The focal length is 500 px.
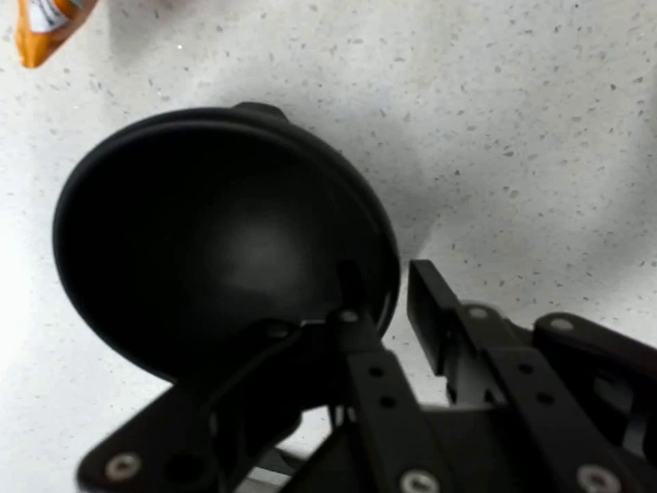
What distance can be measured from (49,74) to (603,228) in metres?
0.244

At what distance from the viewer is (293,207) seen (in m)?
0.194

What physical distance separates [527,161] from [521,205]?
21 mm

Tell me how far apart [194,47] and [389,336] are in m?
0.175

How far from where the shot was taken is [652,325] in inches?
10.24

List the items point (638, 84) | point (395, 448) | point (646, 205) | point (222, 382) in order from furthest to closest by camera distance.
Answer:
point (646, 205) > point (638, 84) > point (222, 382) > point (395, 448)

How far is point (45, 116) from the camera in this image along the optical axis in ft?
0.681

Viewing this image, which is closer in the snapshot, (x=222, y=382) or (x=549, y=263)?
(x=222, y=382)

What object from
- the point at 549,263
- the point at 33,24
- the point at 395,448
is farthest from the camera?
the point at 549,263

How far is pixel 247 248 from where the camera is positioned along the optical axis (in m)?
0.205

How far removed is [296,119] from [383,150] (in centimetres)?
3.9

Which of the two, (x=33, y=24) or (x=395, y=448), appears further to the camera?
(x=33, y=24)

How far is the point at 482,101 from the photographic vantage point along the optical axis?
196 millimetres

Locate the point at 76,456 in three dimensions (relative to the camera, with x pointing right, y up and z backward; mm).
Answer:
(-195, -163, -377)

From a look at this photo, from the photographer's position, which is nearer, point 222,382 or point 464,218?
point 222,382

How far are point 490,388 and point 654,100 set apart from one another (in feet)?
0.498

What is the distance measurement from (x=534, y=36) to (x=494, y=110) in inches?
1.12

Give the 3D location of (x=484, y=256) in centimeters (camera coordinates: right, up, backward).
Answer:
(7.3, -0.5, -24.0)

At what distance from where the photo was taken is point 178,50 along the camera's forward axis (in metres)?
0.189

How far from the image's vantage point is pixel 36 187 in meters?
0.230

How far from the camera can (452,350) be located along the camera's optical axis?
0.434 ft

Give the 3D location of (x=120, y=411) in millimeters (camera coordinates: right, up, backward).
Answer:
(-143, -113, -336)

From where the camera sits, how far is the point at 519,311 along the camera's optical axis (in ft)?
0.851
